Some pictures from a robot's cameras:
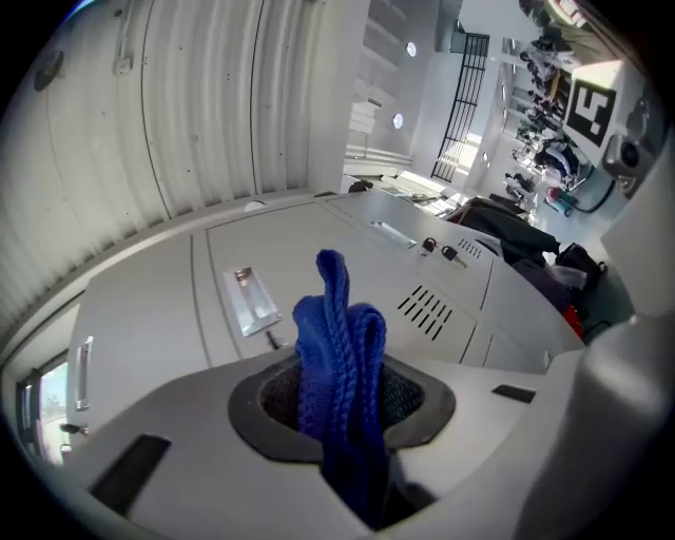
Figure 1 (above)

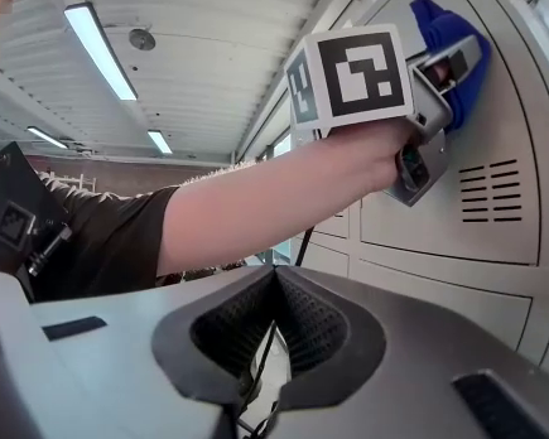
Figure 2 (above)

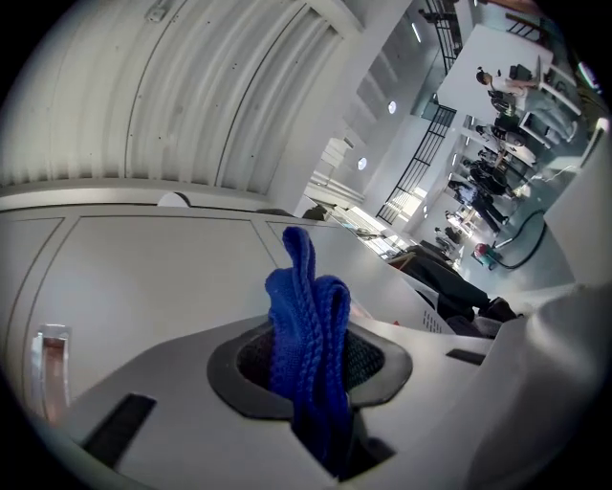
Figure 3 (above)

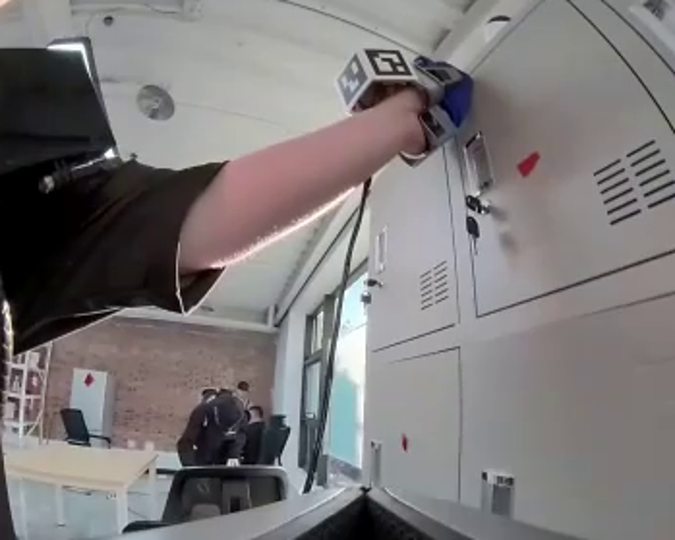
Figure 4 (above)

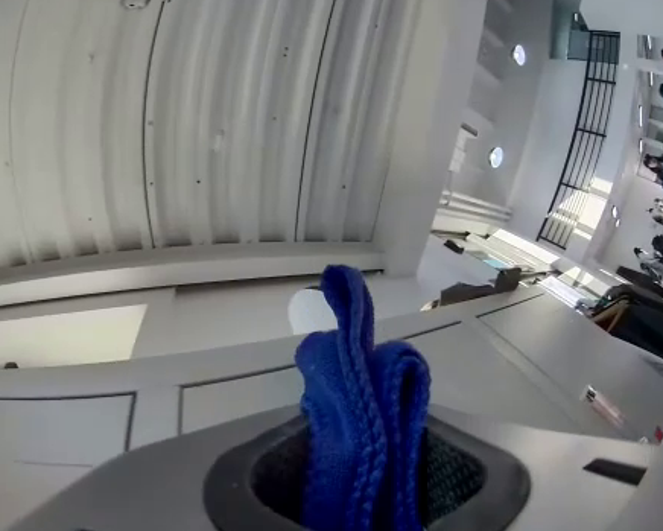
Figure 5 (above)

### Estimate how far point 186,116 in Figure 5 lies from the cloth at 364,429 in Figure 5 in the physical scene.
123.0 cm

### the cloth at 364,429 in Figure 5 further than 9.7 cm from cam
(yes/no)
No

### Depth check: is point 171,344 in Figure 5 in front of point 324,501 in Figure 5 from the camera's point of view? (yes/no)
No

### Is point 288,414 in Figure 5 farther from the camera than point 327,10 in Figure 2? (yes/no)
No

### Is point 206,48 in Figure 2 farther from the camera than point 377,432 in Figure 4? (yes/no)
Yes

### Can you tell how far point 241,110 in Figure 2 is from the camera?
244.8 cm

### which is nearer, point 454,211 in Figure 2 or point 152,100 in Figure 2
Point 454,211 in Figure 2

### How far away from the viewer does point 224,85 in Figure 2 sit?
183.1 cm

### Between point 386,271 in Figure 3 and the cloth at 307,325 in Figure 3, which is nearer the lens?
The cloth at 307,325 in Figure 3

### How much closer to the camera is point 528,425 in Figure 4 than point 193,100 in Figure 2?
188.8 cm

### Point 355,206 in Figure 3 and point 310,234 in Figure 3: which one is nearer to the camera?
Point 310,234 in Figure 3

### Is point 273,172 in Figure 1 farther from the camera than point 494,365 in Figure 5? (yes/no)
Yes

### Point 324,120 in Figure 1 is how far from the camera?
97.2 cm

